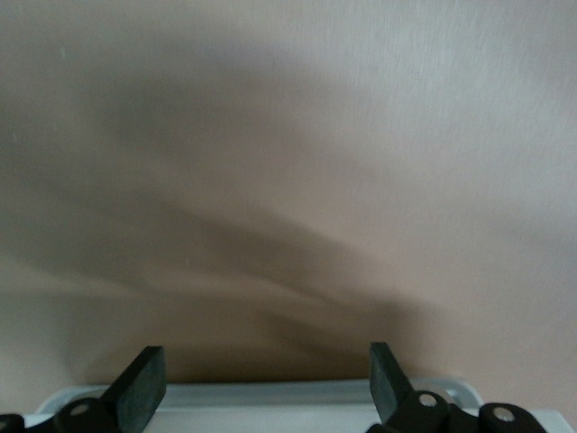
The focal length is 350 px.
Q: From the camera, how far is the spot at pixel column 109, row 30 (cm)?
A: approx. 15.0 cm
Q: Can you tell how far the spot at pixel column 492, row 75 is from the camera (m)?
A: approx. 0.153 m
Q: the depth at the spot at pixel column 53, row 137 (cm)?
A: approx. 17.1 cm
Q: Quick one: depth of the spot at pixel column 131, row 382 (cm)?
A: approx. 12.0 cm
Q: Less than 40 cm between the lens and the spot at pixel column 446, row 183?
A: yes
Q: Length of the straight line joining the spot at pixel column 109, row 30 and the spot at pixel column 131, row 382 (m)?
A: approx. 0.144 m
